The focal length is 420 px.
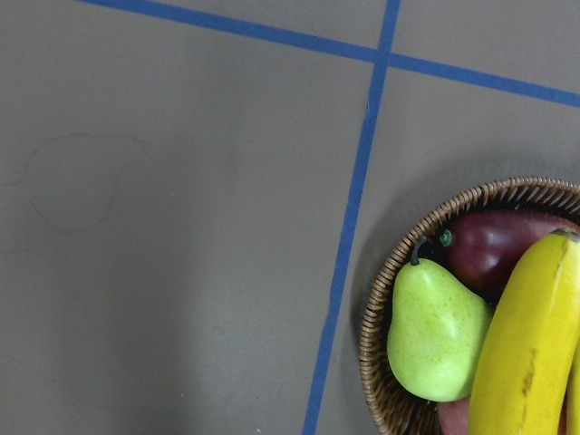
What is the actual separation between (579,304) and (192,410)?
26.3 cm

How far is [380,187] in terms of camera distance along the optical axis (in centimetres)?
31.3

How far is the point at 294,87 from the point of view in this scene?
29.9 centimetres

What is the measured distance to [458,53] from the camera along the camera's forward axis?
31.0 centimetres

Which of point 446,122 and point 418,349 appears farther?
point 446,122

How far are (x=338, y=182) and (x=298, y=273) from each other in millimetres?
74

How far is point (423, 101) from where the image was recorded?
1.019 feet

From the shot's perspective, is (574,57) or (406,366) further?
(574,57)

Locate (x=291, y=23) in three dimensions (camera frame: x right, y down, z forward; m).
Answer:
(0.001, -0.137, 0.295)

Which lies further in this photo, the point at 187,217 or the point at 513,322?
the point at 187,217

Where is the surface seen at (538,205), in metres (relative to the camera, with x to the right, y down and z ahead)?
(0.179, -0.008, 0.300)

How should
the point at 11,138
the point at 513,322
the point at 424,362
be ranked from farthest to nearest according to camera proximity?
1. the point at 11,138
2. the point at 424,362
3. the point at 513,322

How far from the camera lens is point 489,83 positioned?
315mm

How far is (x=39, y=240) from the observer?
11.38 inches

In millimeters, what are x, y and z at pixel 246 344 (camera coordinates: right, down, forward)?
(-33, 96, 312)

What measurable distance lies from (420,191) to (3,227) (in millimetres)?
298

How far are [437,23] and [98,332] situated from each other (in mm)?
333

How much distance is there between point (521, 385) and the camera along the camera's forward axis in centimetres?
22.0

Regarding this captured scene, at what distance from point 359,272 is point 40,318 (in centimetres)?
23.1

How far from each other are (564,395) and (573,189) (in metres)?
0.133

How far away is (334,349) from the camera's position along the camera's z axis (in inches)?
12.58

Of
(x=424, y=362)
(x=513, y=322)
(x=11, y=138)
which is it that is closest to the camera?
(x=513, y=322)

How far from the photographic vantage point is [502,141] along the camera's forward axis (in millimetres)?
320
